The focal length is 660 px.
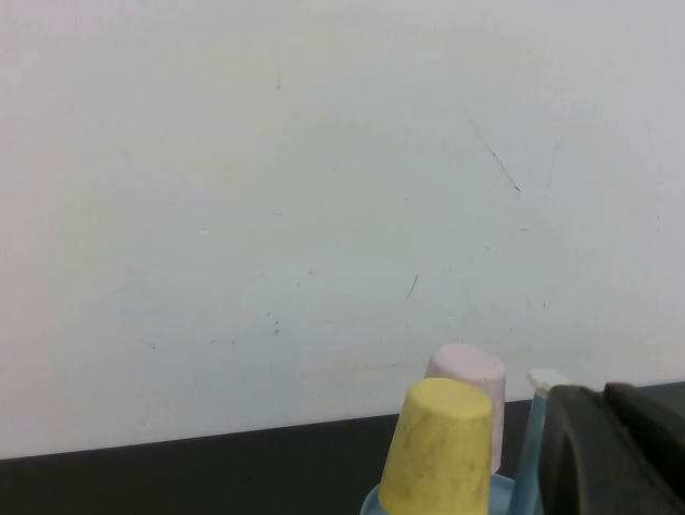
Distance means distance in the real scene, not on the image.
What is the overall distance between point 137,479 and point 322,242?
0.24m

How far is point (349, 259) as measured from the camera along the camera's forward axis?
597 millimetres

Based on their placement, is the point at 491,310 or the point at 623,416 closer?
the point at 623,416

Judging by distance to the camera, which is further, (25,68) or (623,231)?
(623,231)

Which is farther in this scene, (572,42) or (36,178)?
(572,42)

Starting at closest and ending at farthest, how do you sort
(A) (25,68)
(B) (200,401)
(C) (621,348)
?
1. (A) (25,68)
2. (B) (200,401)
3. (C) (621,348)

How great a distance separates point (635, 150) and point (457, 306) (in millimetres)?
247

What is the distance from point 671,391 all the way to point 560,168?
0.35m

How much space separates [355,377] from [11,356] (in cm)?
29.5

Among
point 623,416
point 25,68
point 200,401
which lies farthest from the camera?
point 200,401

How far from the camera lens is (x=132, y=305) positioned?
53.5cm

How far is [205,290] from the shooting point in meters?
0.55

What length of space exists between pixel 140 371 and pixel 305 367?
0.15 m

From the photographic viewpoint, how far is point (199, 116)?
0.52 m

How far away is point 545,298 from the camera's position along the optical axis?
0.69 m

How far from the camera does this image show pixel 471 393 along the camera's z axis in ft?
1.37

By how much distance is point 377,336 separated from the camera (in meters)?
0.63

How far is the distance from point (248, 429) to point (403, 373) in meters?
0.16

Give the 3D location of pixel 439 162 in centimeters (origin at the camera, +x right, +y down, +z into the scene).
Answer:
(8.8, -8.7, 60.5)

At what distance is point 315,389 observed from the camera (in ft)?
2.03

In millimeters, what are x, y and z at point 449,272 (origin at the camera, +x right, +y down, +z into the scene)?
(105, 14, 642)

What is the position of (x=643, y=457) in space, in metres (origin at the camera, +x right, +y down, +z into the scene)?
(0.040, 0.027, 0.089)

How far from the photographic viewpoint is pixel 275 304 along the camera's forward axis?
1.907 feet
